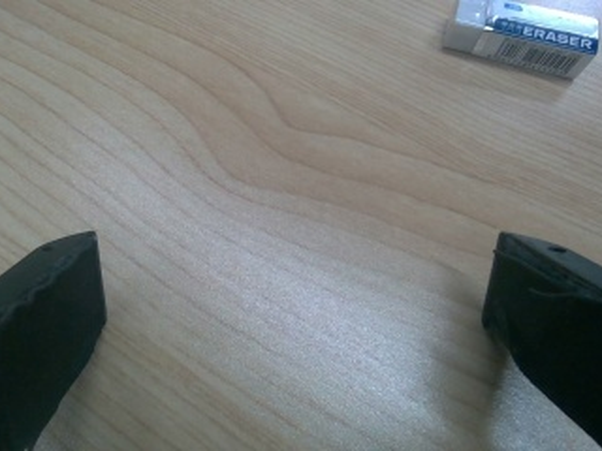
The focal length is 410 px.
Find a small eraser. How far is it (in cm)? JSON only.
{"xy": [531, 36], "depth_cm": 12.7}
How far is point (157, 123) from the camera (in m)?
0.125
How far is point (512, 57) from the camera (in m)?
0.133
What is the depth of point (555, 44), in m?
0.126
